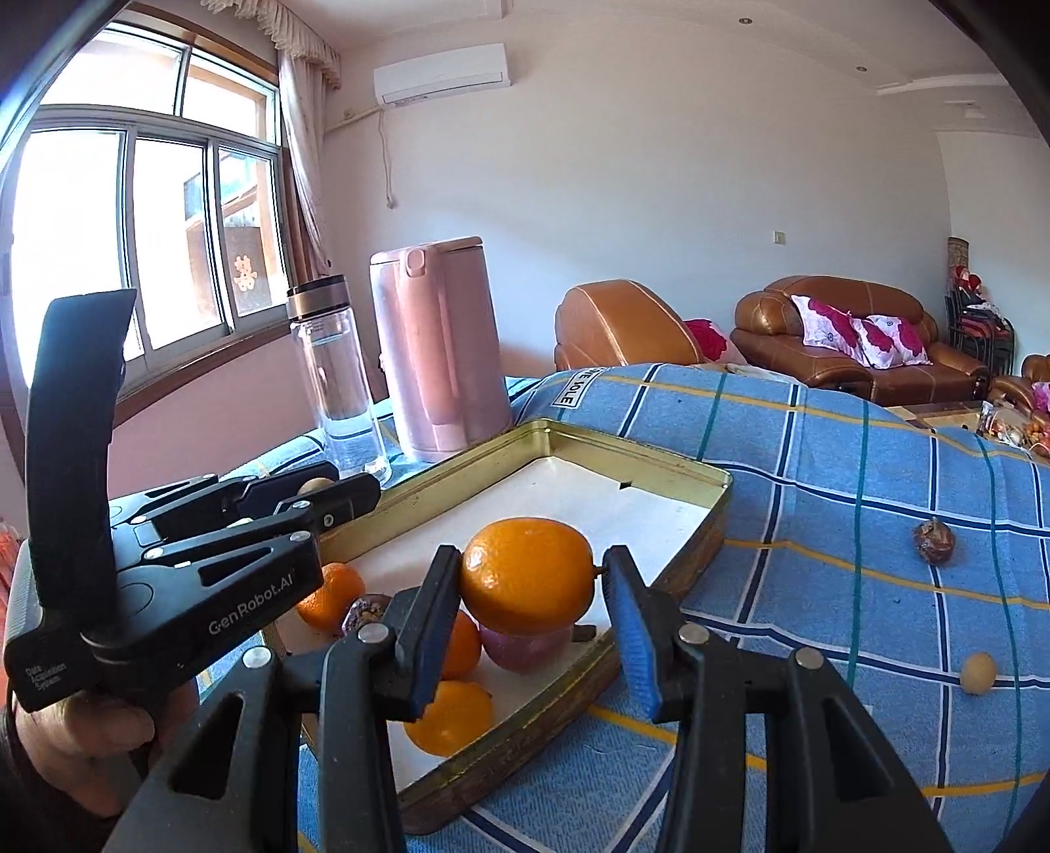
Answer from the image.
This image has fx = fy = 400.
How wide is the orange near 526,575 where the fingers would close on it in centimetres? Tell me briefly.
Maybe 3.7 centimeters.

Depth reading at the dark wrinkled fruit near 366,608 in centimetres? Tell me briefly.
19.9 centimeters from the camera.

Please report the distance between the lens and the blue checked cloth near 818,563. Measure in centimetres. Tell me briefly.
About 21.8 centimeters from the camera.

